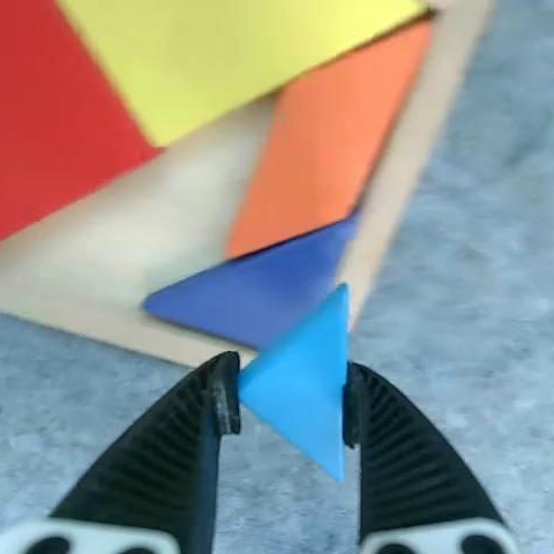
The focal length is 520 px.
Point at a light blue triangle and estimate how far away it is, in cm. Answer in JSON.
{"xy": [301, 386], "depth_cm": 11.5}
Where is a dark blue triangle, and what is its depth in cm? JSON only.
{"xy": [259, 294], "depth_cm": 14.4}
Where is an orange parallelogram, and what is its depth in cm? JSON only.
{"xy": [329, 144], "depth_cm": 12.4}
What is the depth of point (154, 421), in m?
0.098
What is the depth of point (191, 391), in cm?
10.7
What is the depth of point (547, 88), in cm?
12.5
